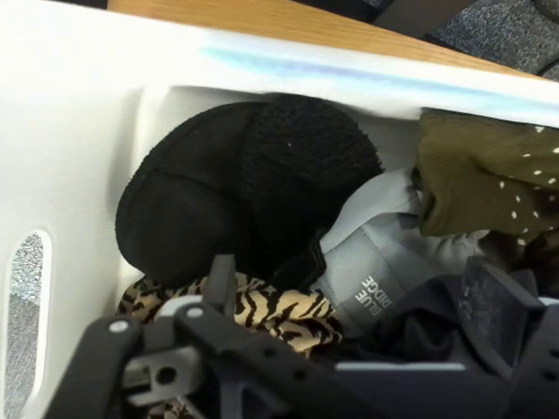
I'm checking: the spot at (69, 398) further than 120 mm from the camera? (yes/no)
no
What's the camera's distance to the spot at (516, 253), in millimeters?
249
From the camera's point of view, is the spot at (209, 156) more than 120 mm away? (yes/no)
yes
What's the camera's distance to the grey cloth near (370, 251), in millimeters?
229
Estimate the distance from the camera to the olive dotted cloth near (523, 180). Use millimeters.
228
Quick check: how far is the grey cloth near (370, 251) from the olive dotted cloth near (523, 180), in millimeters?
88
Does the spot at (255, 170) lie beyond 600 mm of the camera? (yes/no)
no
Taking 200 mm as the threshold, is the spot at (244, 163) beyond it from the camera? (yes/no)
yes
